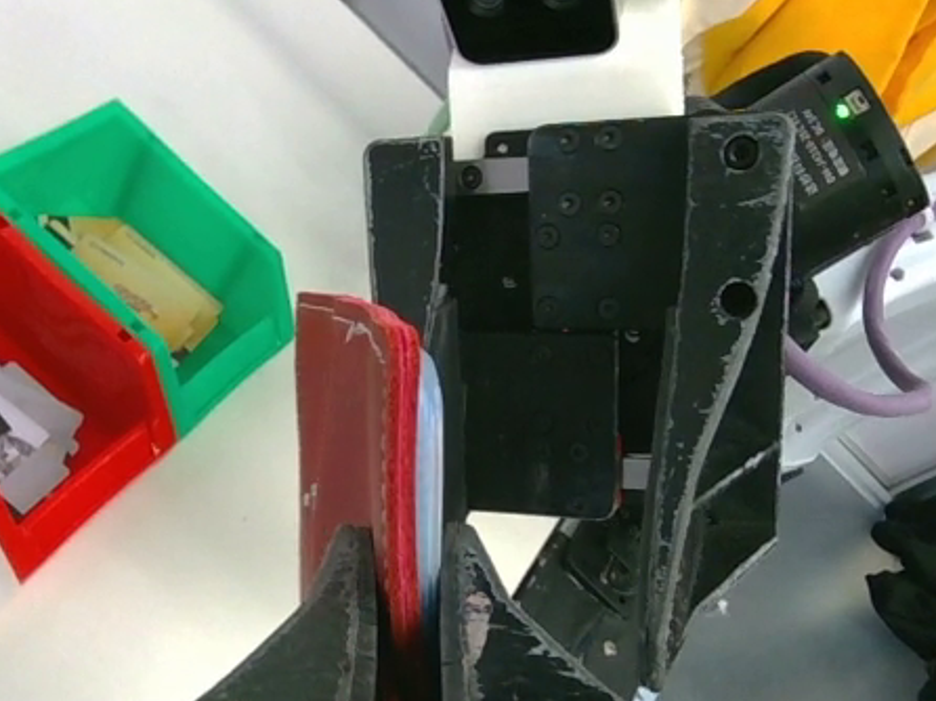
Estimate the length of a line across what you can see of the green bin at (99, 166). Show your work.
Real size ≈ 17.9 cm
Edge pixels: (53, 133), (250, 370)
Size in pixels = √((250 - 53)² + (370 - 133)²) = 308 px
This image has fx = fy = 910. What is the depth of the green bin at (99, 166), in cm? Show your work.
Distance from the camera = focal length · real size / size in pixels = 910 · 17.9 / 308 = 52.9 cm
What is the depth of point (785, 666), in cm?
74.8
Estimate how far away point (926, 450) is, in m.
0.910
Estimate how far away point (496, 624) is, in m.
0.097
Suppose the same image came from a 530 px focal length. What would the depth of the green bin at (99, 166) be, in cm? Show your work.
Distance from the camera = focal length · real size / size in pixels = 530 · 17.9 / 308 = 30.8 cm
